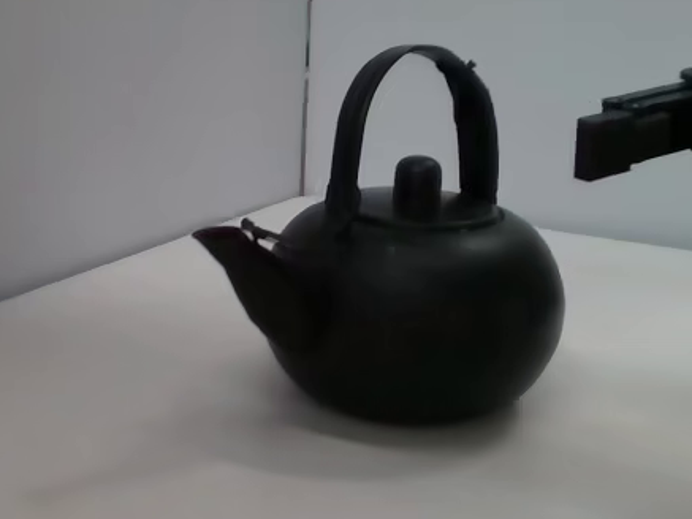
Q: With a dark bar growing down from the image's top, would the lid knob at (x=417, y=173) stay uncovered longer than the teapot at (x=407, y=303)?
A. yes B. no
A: B.
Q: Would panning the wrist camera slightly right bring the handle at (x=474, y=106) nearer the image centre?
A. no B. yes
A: B.
